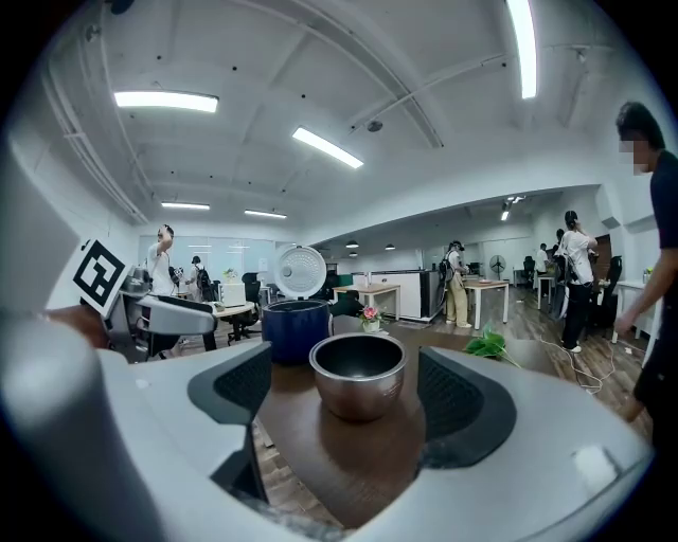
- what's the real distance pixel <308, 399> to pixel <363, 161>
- approximately 280.9 centimeters
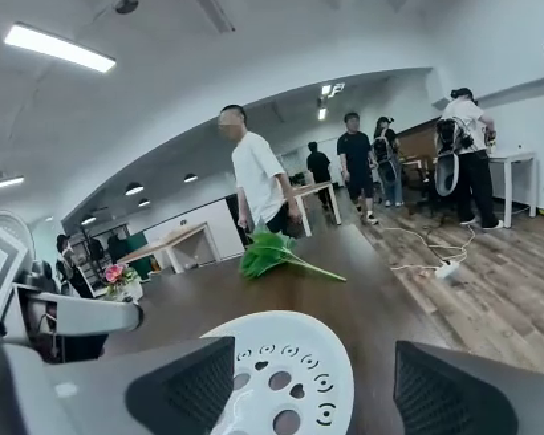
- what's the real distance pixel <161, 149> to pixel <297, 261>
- approximately 357.4 centimeters
